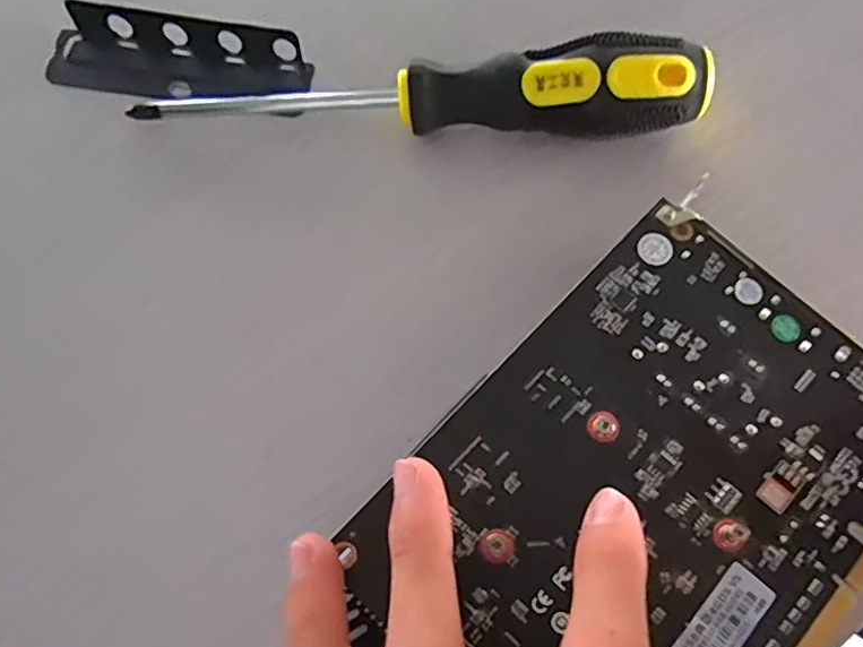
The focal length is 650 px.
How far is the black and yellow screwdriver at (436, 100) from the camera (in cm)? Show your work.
Edge pixels: (137, 119), (708, 50)
Physical span parallel to the image plane ≈ 20.4 cm
Span in the image = √((708 - 137)² + (119 - 50)²) = 575 px
Depth = focal length · physical span / span in the image = 650 · 20.4 / 575 = 23.1 cm
